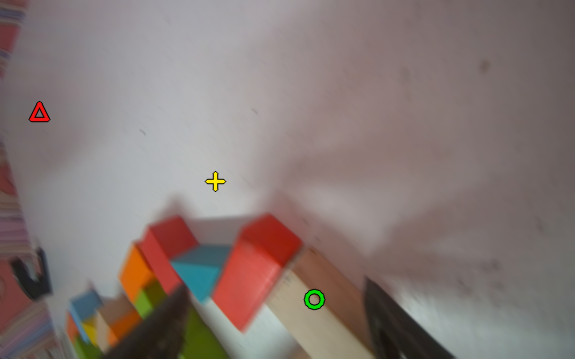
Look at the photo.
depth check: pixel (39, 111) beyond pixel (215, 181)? Yes
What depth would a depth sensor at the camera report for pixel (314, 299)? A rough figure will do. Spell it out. Four inches
